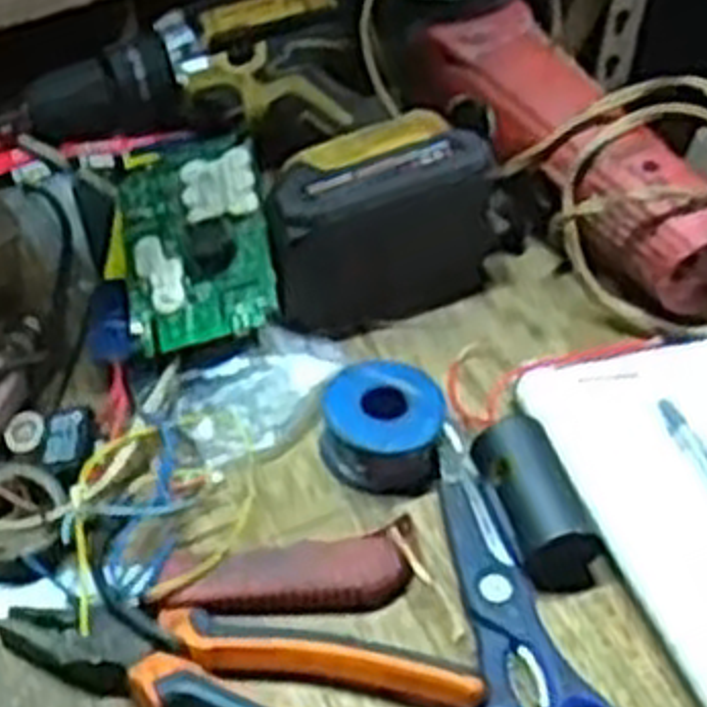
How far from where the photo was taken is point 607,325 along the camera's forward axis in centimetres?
73.9

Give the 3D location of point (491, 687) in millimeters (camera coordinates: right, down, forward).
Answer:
(53, 132, 595)

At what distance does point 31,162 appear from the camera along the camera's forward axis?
0.799m

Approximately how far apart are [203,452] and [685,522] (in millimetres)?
211

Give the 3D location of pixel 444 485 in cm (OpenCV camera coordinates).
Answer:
(3.9, 5.8, 66.2)

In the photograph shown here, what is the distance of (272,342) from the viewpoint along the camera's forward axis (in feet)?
2.280

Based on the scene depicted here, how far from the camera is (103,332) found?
0.703m

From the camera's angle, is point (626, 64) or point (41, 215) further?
point (626, 64)

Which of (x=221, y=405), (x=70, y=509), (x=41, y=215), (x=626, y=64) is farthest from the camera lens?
(x=626, y=64)

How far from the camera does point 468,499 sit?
653mm

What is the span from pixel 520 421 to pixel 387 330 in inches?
3.97

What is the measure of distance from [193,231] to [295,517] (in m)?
0.143

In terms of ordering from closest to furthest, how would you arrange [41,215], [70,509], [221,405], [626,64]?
[70,509] → [221,405] → [41,215] → [626,64]

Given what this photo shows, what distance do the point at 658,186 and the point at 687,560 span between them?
18.5cm

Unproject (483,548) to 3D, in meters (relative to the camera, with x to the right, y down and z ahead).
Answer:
(0.054, 0.082, 0.635)

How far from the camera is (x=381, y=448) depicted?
0.653m

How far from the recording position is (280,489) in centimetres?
67.1

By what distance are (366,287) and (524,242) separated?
0.098 meters

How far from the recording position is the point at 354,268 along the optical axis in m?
0.719

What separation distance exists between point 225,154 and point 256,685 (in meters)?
0.257

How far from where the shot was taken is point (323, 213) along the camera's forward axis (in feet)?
2.238

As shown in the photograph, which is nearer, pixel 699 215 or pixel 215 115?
pixel 699 215

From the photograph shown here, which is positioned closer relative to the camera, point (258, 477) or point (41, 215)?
point (258, 477)
